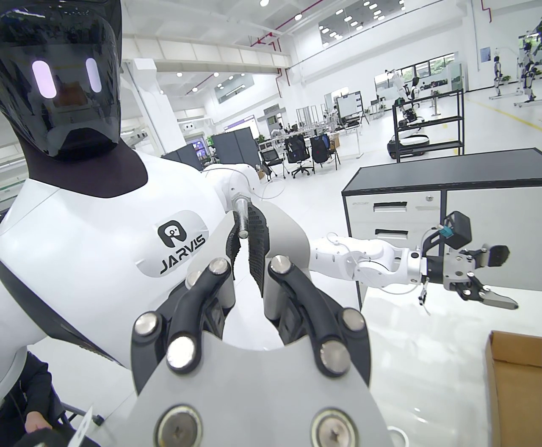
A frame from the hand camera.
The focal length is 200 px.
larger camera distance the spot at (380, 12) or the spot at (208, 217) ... The spot at (380, 12).
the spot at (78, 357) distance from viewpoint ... 1.8 m.
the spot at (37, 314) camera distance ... 0.2 m.
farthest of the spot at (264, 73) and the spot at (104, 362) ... The spot at (264, 73).
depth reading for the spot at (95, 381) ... 1.5 m.
